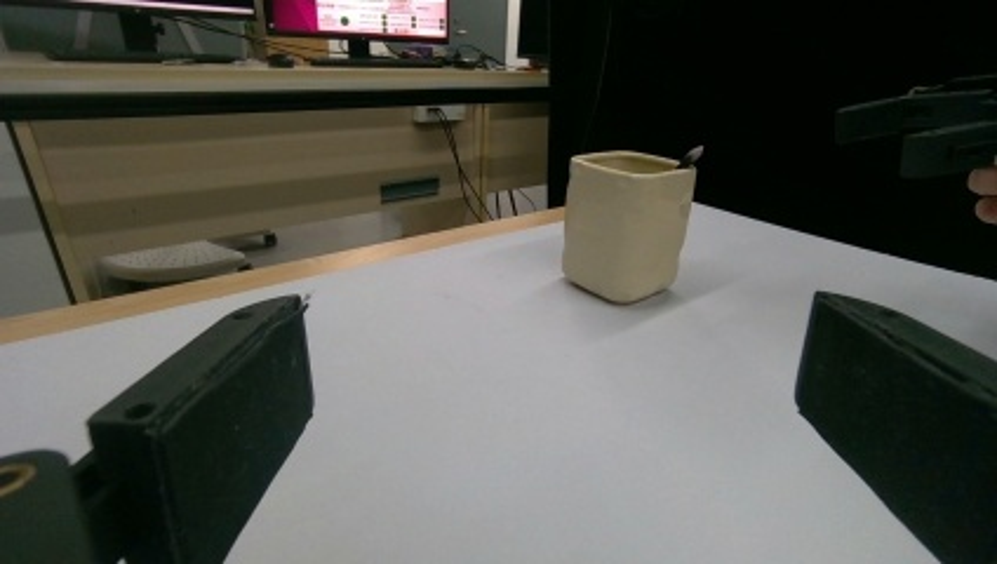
(1) Teleop here, how wide is the cup so I can set the jaws, in meters? Digits only.
Solution: 0.099
(2) Give me the depth of the cup. Give it in meters. Digits only.
Solution: 0.377
